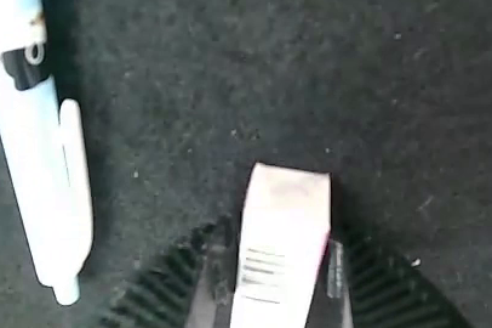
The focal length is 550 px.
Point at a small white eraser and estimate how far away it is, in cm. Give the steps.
Position in the image: (274, 290)
Edges: (237, 273), (314, 286)
Size in the image = sqrt((314 - 237)**2 + (286 - 273)**2) = 78 px
Physical size ~ 1.7 cm
Depth = focal length * physical size / size in the image = 550 * 1.7 / 78 = 12.0 cm
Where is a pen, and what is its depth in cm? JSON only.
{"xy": [19, 72], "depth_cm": 9.6}
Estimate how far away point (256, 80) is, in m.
0.097
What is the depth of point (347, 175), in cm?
10.7
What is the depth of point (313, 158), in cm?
10.6
